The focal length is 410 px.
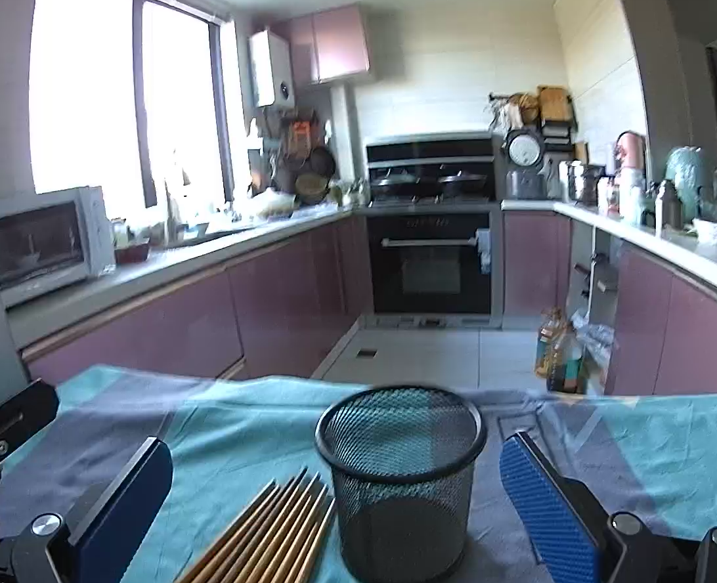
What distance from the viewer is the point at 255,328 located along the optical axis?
1.39m

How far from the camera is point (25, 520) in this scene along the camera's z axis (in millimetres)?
216

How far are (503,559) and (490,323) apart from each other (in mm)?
2352

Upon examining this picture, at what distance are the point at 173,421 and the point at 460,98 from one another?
2.85m

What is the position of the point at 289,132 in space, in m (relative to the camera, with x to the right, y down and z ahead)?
(-0.473, -1.148, 2.711)

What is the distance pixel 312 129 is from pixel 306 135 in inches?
3.13

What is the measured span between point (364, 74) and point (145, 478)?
2922 mm

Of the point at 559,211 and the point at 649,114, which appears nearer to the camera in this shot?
the point at 649,114

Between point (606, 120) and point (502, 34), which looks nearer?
point (606, 120)

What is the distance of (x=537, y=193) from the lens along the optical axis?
7.411 ft

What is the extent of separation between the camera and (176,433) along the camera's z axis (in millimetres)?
352

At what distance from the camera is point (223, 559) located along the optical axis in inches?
8.24

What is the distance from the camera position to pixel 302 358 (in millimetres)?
1792

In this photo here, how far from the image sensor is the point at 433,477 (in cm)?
16.0

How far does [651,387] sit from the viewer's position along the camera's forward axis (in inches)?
34.65

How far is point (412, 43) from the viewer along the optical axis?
255.6 centimetres

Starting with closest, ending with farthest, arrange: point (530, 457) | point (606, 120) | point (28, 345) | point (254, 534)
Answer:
1. point (530, 457)
2. point (254, 534)
3. point (28, 345)
4. point (606, 120)

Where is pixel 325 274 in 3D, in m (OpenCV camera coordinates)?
(-0.170, -0.088, 2.118)

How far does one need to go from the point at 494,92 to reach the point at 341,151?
47.82 inches

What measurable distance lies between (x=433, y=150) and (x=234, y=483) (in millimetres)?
2650

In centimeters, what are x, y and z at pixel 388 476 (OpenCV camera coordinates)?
(1.4, 8.0, 16.2)

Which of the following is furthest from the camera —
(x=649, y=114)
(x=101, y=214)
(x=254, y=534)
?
(x=649, y=114)

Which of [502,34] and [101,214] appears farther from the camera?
[502,34]
